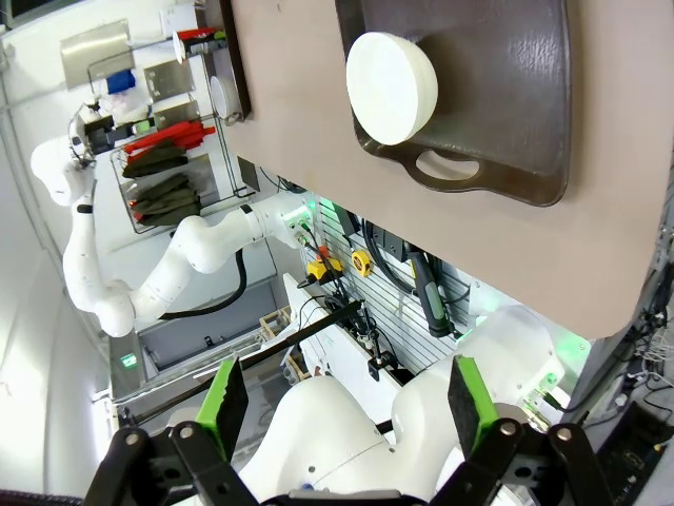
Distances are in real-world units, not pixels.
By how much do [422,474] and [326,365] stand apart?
1.081 metres

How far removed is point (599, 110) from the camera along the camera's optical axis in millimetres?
216

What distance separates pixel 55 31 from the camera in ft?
7.496

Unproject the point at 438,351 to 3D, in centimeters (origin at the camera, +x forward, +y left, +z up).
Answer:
(83.3, -21.9, -20.4)

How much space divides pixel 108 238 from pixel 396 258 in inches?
156.40

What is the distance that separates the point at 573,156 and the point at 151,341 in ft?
16.375

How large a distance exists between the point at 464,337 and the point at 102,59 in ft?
12.392

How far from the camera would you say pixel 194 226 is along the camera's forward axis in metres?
1.013

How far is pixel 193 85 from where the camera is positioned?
3407 mm

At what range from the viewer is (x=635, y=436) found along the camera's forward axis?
972 mm

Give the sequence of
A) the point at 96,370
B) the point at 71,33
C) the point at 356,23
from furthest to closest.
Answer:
the point at 96,370 → the point at 71,33 → the point at 356,23

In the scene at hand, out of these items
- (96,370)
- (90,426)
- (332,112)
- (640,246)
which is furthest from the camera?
(96,370)

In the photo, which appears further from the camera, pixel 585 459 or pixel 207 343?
pixel 207 343

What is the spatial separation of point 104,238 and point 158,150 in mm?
1163

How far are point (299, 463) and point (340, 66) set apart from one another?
19.96 inches

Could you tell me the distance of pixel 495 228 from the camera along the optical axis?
0.364 m

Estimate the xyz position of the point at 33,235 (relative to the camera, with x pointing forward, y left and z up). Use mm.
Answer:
(2968, 3131, 265)

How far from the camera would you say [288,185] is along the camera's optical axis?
1122 millimetres

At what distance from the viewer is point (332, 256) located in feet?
3.765

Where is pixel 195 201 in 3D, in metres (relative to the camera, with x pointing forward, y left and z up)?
(4.140, 1.686, 0.687)

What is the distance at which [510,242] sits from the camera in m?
0.353

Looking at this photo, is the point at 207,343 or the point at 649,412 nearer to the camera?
the point at 649,412

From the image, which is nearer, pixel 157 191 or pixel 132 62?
pixel 132 62
